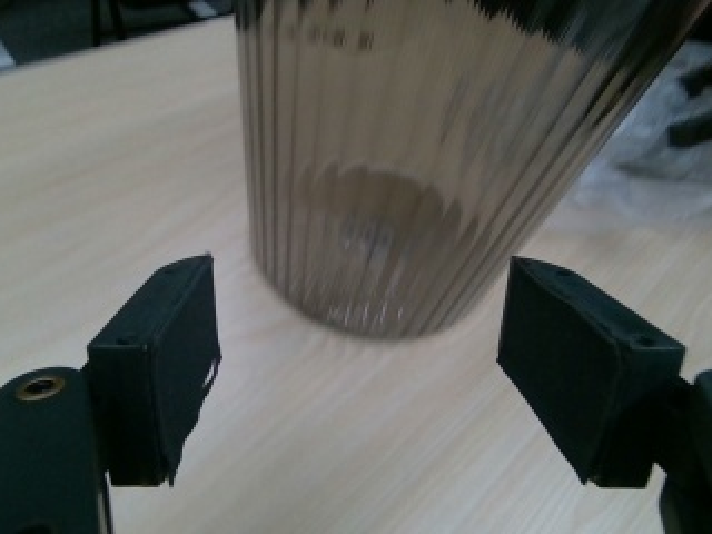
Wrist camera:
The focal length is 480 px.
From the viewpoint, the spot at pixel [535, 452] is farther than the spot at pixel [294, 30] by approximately 10 cm.
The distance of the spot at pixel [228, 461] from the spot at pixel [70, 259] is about 16 cm.
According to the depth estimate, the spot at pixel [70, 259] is 29 cm from the camera.
